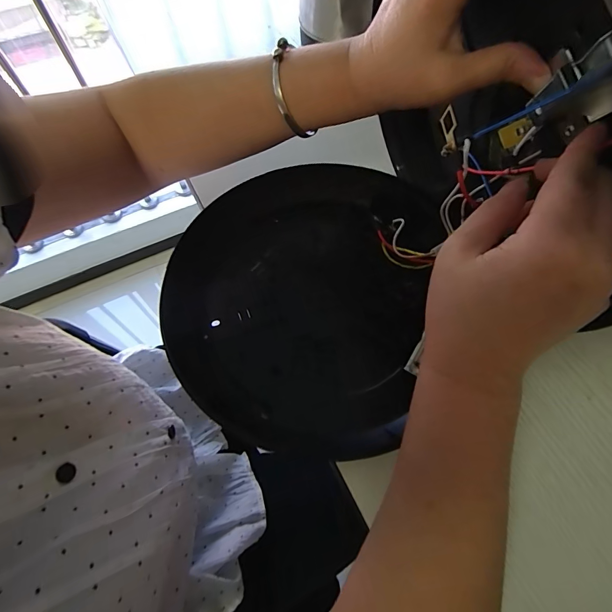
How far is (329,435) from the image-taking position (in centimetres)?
26.5

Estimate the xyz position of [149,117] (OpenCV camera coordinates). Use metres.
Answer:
(-0.119, -0.143, 0.270)

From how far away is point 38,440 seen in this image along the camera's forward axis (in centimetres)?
22.2

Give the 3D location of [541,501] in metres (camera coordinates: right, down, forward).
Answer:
(0.161, 0.134, 0.244)

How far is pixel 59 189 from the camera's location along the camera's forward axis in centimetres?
28.6

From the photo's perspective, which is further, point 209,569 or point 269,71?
point 209,569

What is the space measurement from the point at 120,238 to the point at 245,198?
0.991m

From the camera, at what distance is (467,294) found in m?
0.163

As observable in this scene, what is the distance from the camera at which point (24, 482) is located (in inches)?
8.11

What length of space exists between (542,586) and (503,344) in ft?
0.572

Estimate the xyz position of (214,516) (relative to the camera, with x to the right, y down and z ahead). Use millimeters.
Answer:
(-106, 244, 411)

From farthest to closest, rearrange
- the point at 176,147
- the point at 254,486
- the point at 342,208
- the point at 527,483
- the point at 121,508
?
1. the point at 254,486
2. the point at 342,208
3. the point at 176,147
4. the point at 527,483
5. the point at 121,508

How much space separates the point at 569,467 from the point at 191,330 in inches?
11.72

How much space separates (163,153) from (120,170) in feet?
0.129

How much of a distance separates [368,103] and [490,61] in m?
0.072

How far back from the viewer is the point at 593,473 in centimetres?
25.4

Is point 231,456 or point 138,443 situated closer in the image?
point 138,443

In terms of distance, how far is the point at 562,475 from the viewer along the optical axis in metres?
0.253

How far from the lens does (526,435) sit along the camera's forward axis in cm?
26.3

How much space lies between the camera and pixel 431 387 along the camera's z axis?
178 mm

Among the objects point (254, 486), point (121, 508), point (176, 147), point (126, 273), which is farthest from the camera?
point (126, 273)

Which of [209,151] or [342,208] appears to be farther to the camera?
[342,208]

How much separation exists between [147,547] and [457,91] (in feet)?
1.076
